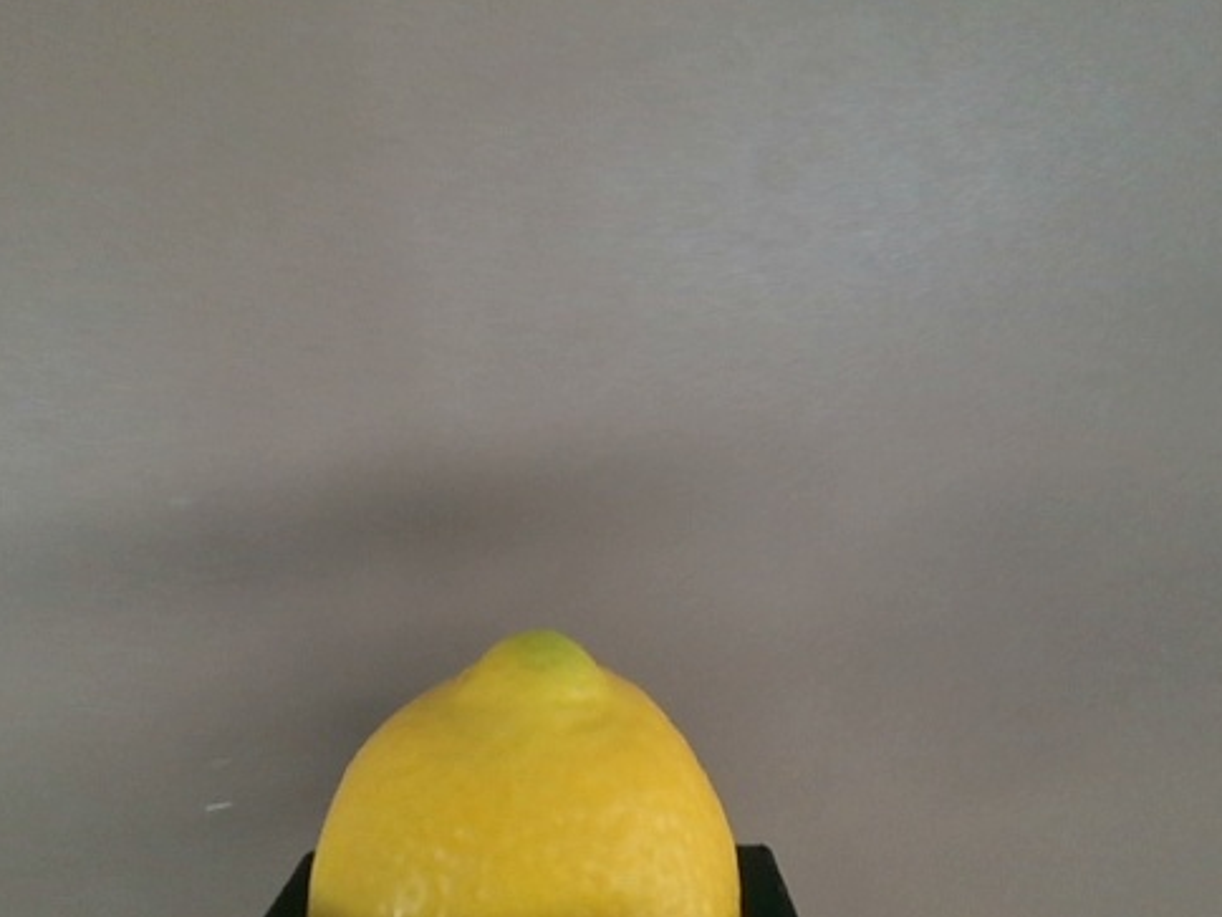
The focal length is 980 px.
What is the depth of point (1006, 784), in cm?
29.7
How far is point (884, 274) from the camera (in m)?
0.271
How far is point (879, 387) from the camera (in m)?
0.277
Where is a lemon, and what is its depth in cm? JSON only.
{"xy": [526, 908], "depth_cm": 13.4}
